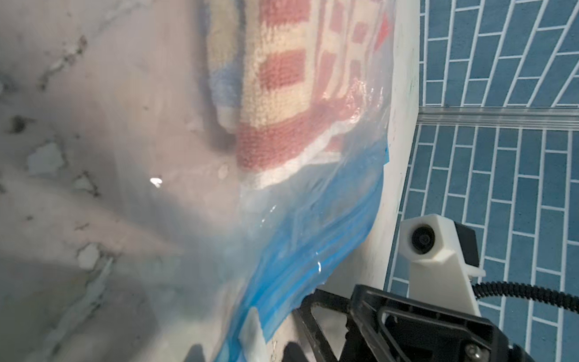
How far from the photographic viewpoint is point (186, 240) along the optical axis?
0.098 m

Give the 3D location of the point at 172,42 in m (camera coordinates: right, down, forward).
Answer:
(-0.035, -0.038, 0.082)

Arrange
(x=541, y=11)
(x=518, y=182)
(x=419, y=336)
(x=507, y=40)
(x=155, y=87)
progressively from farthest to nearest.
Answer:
(x=518, y=182), (x=507, y=40), (x=541, y=11), (x=419, y=336), (x=155, y=87)

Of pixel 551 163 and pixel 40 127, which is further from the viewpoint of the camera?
pixel 551 163

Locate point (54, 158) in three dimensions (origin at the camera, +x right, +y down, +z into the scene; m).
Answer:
(-0.053, -0.005, 0.059)

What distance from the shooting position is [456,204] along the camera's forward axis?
796 millimetres

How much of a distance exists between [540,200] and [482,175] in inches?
4.43

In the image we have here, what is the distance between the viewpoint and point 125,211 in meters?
0.076

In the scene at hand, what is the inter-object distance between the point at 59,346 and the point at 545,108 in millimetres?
964

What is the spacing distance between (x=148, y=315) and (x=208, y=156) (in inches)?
2.04

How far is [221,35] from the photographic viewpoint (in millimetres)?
93

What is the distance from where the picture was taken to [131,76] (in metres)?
0.073

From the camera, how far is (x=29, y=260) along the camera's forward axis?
5.7 centimetres

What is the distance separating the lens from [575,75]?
2.181ft

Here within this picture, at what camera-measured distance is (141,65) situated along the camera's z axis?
75 millimetres

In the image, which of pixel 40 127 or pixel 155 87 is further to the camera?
pixel 155 87

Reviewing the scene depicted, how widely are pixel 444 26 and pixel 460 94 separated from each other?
0.737ft
